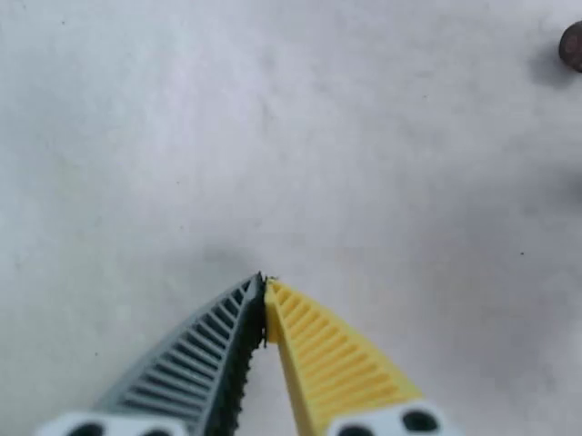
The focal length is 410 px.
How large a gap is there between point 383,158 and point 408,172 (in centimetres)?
1.1

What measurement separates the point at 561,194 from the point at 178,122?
15.3 cm

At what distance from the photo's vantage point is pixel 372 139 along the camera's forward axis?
0.164m

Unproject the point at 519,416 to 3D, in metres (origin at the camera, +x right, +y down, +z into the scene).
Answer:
(0.077, 0.066, 0.138)

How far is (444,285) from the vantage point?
0.150 m

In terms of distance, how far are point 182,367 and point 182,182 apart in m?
0.089

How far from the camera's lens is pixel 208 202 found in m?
0.161

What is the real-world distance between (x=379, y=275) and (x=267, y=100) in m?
0.084

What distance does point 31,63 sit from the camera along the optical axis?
7.05 inches

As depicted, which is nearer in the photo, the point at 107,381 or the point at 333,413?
the point at 333,413

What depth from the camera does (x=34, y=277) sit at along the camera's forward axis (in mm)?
155

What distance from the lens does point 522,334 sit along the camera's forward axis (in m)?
0.144

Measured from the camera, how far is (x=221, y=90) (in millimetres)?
172

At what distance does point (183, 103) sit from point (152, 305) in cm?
8.3

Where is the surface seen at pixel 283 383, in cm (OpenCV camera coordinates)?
(-0.3, 5.7, 14.3)

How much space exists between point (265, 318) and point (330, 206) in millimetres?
58

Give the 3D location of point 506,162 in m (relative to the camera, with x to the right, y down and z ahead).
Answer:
(0.083, -0.022, 0.160)

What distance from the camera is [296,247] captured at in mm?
155

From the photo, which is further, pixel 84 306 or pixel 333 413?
pixel 84 306

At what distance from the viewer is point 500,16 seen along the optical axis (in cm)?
17.6

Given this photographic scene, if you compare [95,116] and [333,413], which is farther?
[95,116]
